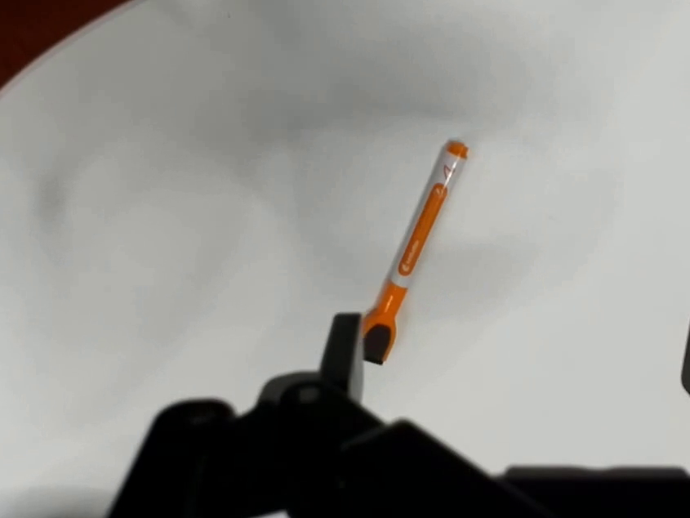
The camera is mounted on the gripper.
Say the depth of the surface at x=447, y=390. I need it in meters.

0.33 m

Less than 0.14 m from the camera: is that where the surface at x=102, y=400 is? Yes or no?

no

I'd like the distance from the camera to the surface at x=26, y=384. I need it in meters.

0.32 m

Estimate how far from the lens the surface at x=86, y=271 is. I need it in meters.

0.30 m

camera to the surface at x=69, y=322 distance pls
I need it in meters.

0.31 m

